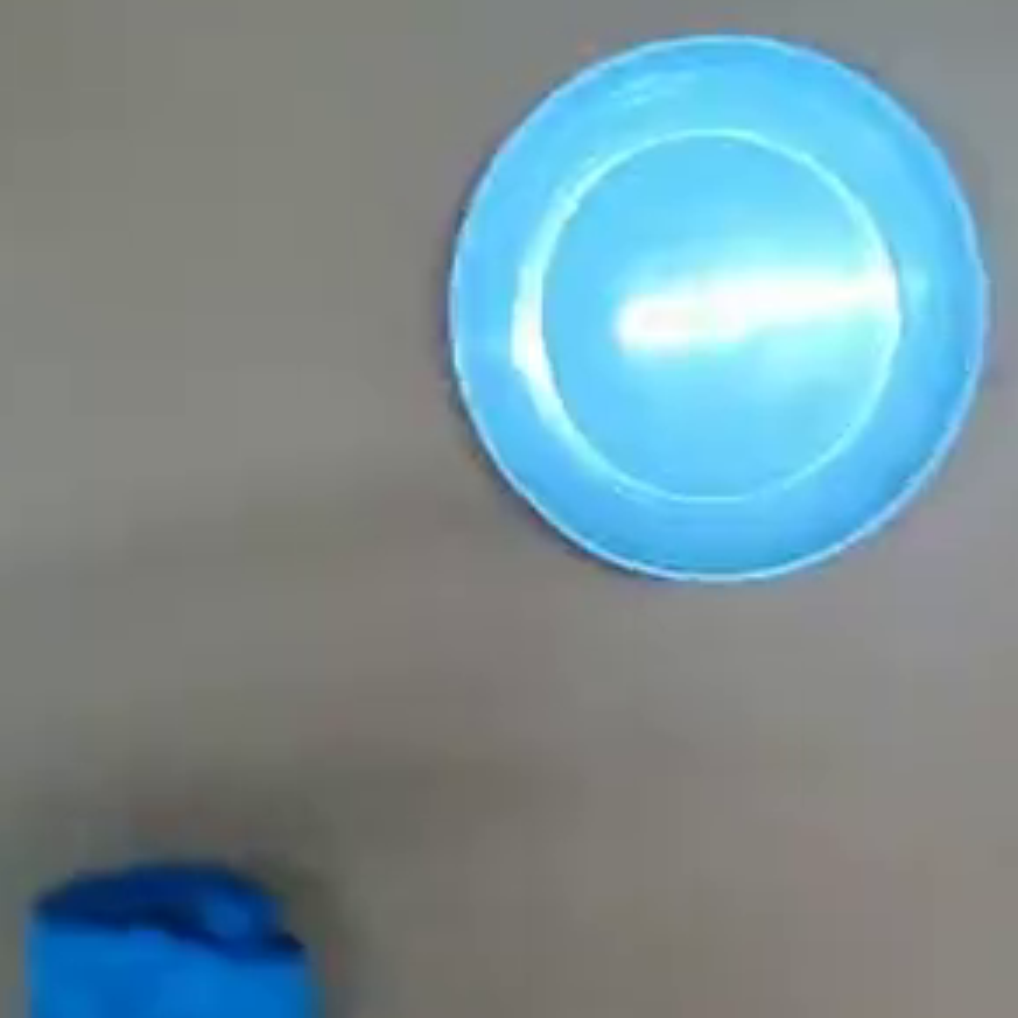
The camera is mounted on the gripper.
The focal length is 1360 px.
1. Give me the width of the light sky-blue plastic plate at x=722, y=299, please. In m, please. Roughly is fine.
About 0.20 meters.
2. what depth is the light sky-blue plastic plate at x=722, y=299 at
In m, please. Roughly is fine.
About 0.52 meters.
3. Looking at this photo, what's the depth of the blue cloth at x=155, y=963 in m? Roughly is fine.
About 0.52 meters.
